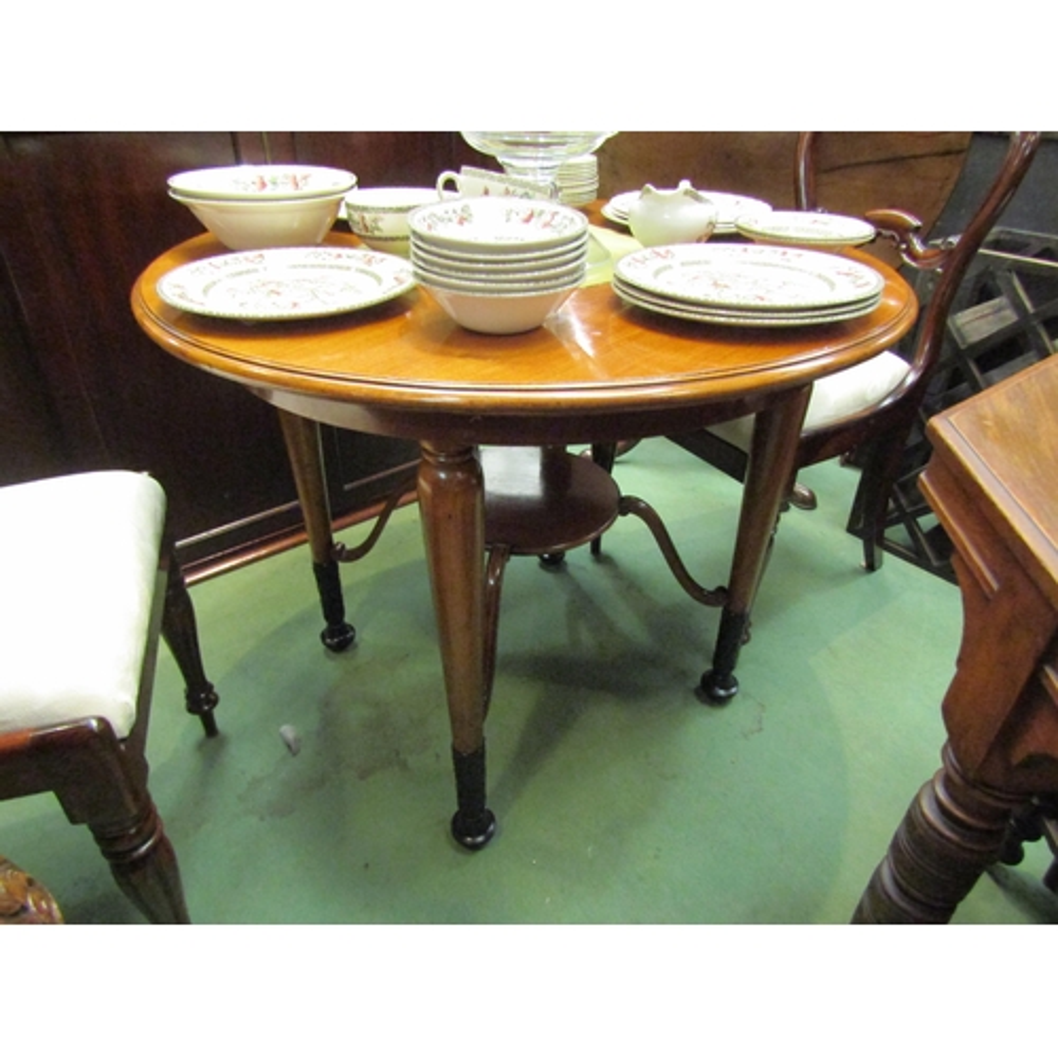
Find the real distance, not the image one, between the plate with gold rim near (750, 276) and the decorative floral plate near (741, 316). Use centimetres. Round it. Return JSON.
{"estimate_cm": 14}
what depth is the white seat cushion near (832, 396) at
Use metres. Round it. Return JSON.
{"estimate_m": 1.22}
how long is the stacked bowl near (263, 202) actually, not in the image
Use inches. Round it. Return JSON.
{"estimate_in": 7}
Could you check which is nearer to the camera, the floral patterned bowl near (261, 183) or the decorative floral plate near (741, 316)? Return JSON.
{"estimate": "decorative floral plate"}
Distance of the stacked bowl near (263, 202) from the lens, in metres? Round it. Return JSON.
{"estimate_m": 0.88}
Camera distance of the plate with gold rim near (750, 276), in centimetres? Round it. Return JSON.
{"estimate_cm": 87}
